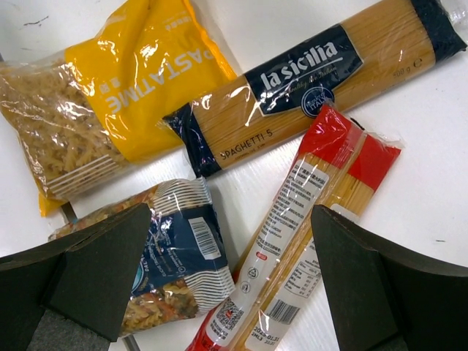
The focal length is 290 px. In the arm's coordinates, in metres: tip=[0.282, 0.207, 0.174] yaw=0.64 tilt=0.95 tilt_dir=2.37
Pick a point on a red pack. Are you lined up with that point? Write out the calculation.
Red pack: at (292, 212)
Where the gripper would land if lowered straight down: (267, 200)
Gap right in the picture: about 0.027 m
Gap up in the picture: about -0.009 m
Picture right, in the arm's axes = (cos(yaw), sin(yaw)) = (cos(0.64), sin(0.64)) = (0.802, 0.597)
Picture up, in the arm's axes = (-sin(yaw), cos(yaw)) = (-0.597, 0.802)
Move = gap right * picture right + gap up * picture up = 0.027 * (0.802, 0.597) + (-0.009) * (-0.597, 0.802) = (0.027, 0.009) m
Target = tip + move = (0.282, 0.207) + (0.027, 0.009) = (0.309, 0.216) m
Distance to move = sqrt(0.027^2 + 0.009^2) = 0.028 m
Lined up (within 0.02 m)? 0.028 >= 0.02, so no
